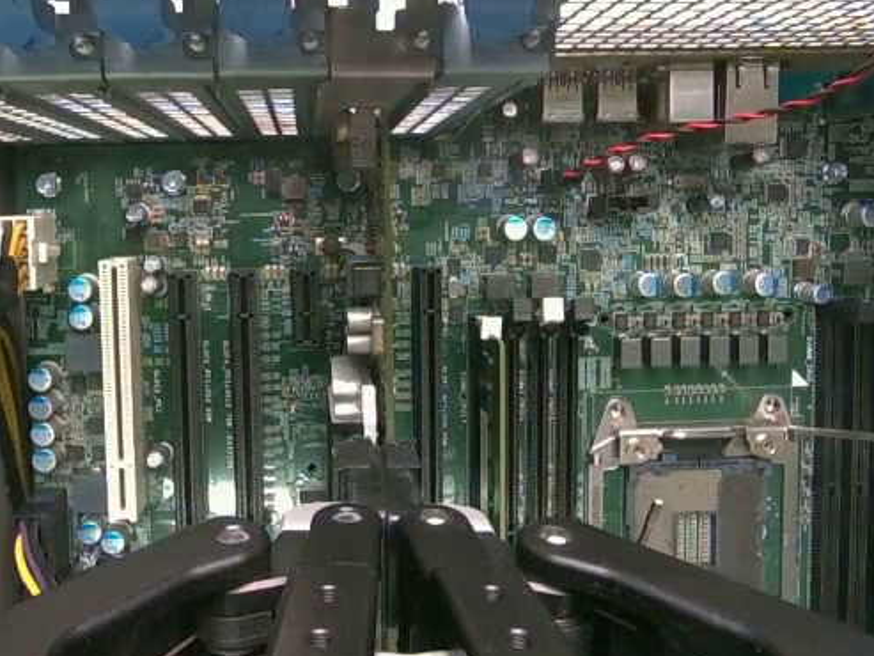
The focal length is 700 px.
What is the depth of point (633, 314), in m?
0.24
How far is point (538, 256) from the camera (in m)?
0.24
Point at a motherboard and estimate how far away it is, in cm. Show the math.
Pixel: (584, 343)
Opposite edges: (27, 317), (820, 356)
Apparent size = sqrt((820 - 27)^2 + (356 - 317)^2) = 794 px
Actual size: about 27.5 cm
Distance = focal length * actual size / apparent size = 700 * 27.5 / 794 = 24.2 cm
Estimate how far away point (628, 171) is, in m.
0.23
